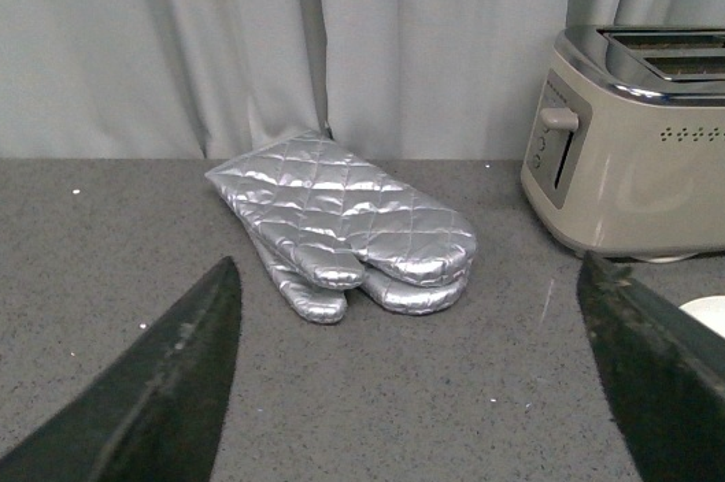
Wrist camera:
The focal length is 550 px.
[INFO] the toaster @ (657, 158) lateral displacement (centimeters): right: 25
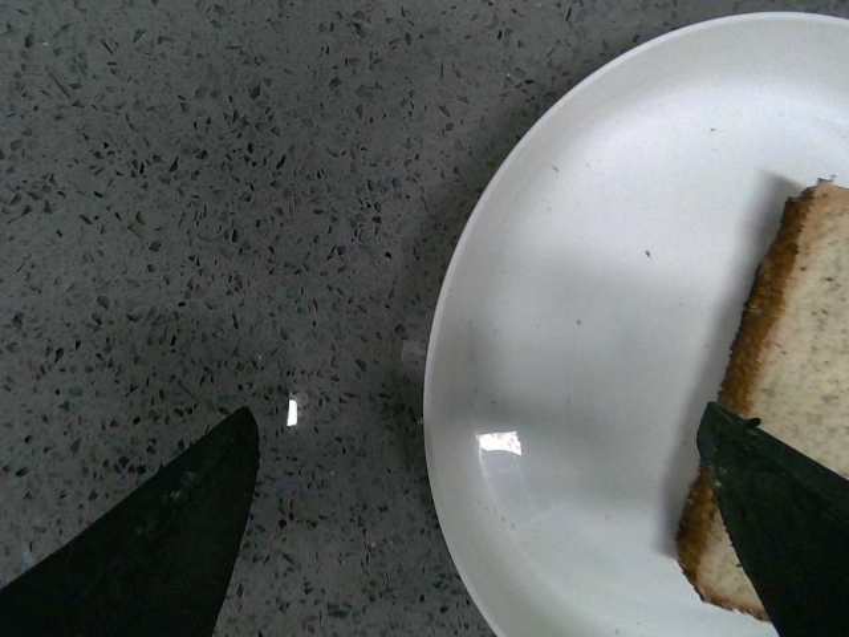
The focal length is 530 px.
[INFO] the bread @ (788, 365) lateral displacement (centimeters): right: 8
